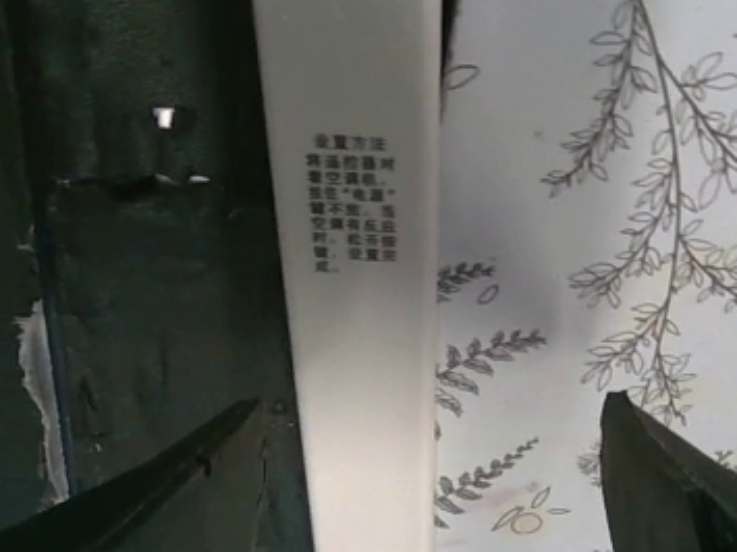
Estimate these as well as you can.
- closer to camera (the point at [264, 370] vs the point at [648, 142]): the point at [648, 142]
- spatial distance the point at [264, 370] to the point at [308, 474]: 0.028 meters
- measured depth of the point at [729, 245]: 0.146 meters
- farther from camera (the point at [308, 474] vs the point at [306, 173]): the point at [308, 474]
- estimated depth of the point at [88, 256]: 0.155 meters
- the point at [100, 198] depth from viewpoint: 0.148 meters
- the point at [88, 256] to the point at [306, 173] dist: 0.046 meters
